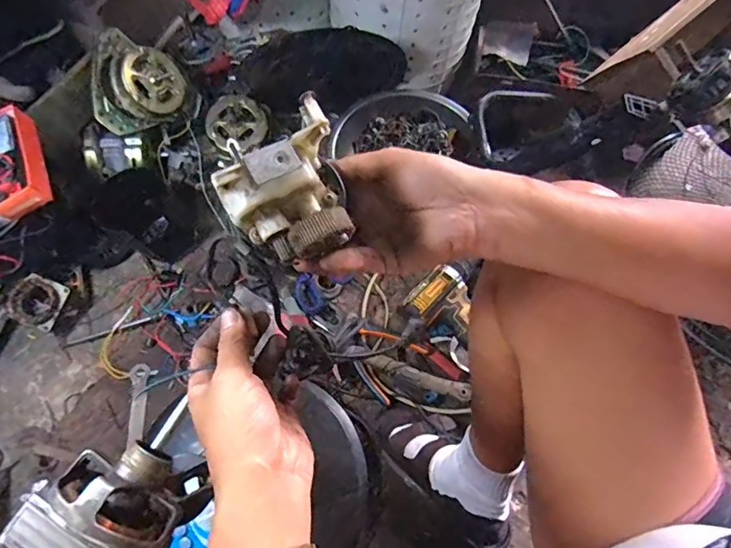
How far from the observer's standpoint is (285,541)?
0.812ft

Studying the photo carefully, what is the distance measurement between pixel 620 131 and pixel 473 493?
74.0 cm

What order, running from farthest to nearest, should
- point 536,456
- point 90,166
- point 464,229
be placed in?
point 90,166
point 536,456
point 464,229

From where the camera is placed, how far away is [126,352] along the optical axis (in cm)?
77.4

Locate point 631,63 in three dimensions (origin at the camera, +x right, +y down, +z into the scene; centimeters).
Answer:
(43.8, -34.8, 76.9)

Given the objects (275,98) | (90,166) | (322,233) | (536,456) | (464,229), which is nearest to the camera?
(322,233)

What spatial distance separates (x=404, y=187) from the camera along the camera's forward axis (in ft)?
1.00

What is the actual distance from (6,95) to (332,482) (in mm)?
760

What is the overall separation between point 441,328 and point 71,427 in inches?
22.70

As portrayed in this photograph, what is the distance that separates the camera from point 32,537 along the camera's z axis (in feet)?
0.93

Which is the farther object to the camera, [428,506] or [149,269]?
[149,269]

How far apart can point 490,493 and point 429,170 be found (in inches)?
17.09

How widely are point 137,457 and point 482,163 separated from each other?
711mm

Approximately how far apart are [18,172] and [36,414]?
36.0cm

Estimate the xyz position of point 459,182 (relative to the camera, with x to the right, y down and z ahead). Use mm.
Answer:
(59, -58, 296)

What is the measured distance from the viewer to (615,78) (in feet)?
2.68

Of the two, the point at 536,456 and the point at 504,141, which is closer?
the point at 536,456

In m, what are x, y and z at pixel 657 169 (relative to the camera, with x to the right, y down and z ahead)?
(0.591, -0.212, 0.947)

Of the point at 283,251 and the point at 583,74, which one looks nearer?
the point at 283,251

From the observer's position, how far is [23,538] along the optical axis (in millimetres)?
283

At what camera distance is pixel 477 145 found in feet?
2.80

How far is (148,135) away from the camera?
849 millimetres

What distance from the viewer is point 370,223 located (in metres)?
0.33
